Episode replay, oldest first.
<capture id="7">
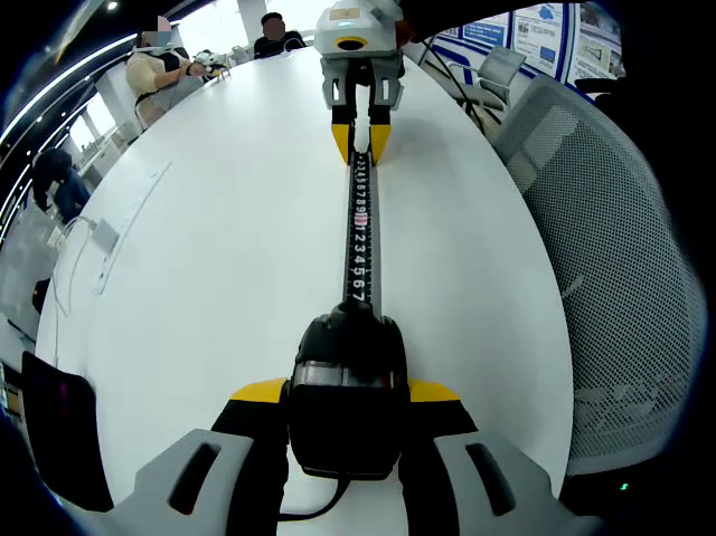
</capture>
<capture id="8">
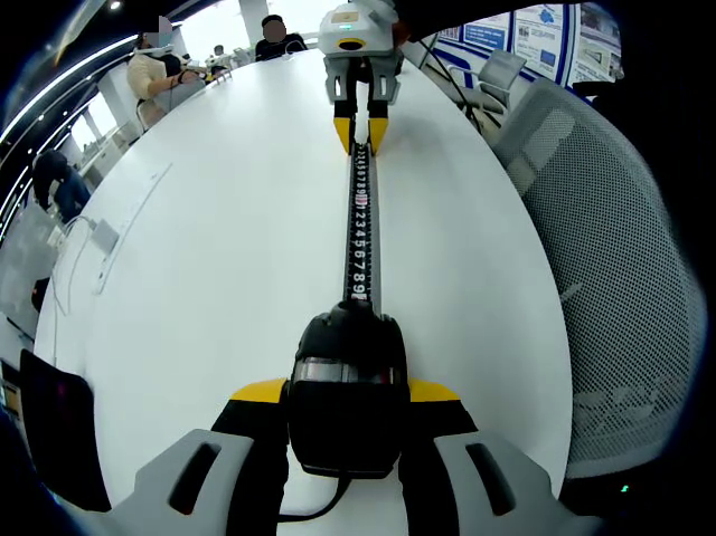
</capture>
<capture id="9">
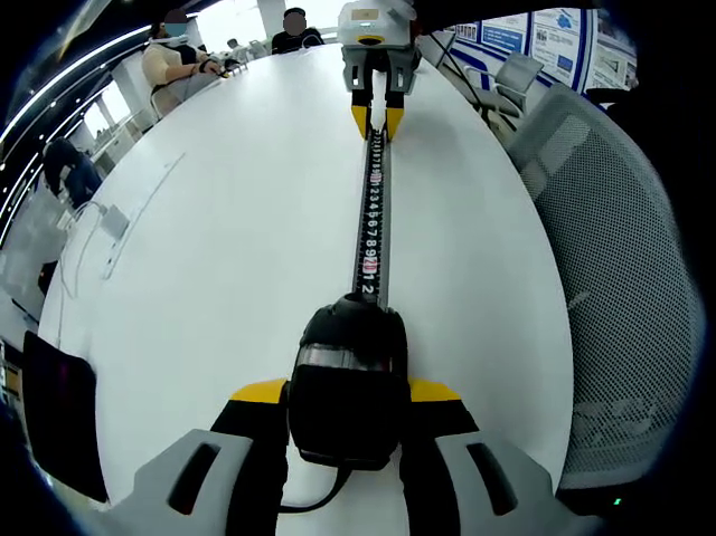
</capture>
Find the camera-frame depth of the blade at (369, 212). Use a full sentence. The estimated depth of the blade at (369, 212) from the camera is 21.5 centimetres.
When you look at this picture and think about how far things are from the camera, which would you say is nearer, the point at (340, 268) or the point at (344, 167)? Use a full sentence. Between the point at (340, 268) and the point at (344, 167), the lens is nearest to the point at (340, 268).
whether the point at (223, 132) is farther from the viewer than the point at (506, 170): yes
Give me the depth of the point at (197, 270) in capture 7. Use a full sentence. In camera coordinates, the point at (197, 270) in capture 7 has a depth of 20.8 centimetres.
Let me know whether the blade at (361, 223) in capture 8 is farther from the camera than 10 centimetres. yes
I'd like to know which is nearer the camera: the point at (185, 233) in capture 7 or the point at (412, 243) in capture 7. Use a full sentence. For the point at (185, 233) in capture 7 versus the point at (412, 243) in capture 7, closer to the camera is the point at (412, 243) in capture 7.
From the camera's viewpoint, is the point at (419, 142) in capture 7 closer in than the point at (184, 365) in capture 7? no
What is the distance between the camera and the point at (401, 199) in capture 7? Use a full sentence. The point at (401, 199) in capture 7 appears at a camera distance of 22.7 centimetres.
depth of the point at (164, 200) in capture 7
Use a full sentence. The range from the camera to the point at (164, 200) in capture 7 is 28.4 centimetres.
